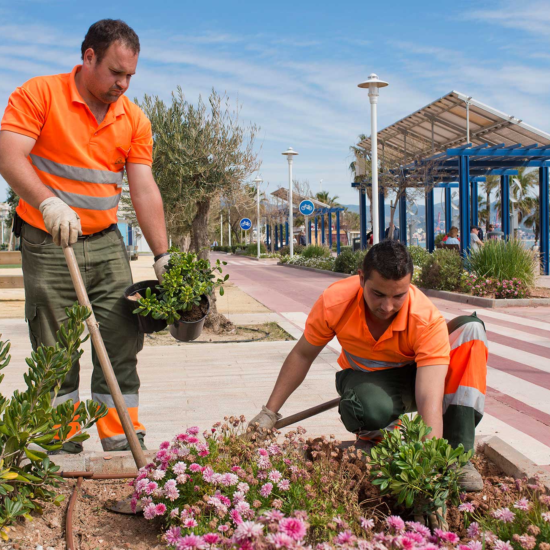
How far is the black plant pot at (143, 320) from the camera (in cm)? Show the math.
Edges: (140, 281), (151, 333)
Physical size ≈ 24.4 cm
Size in pixels = √((151 − 140)² + (333 − 281)²) = 53 px
Focal length ≈ 640 px
Distance = focal length × physical size ÷ size in pixels = 640 × 24.4 ÷ 53 = 294.6 cm
